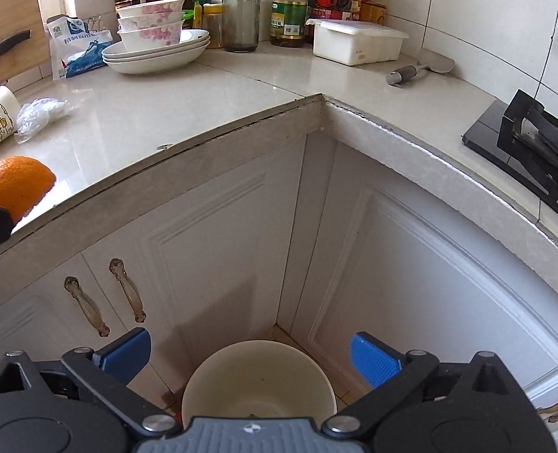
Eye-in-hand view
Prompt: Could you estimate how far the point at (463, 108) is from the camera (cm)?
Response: 44.6 cm

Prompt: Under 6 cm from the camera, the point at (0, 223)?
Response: no

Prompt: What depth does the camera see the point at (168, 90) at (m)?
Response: 0.361 m

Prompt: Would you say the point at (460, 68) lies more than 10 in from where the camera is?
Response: yes

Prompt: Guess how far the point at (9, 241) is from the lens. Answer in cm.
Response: 17.1 cm

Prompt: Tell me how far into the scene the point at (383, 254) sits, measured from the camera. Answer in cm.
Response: 49.9 cm

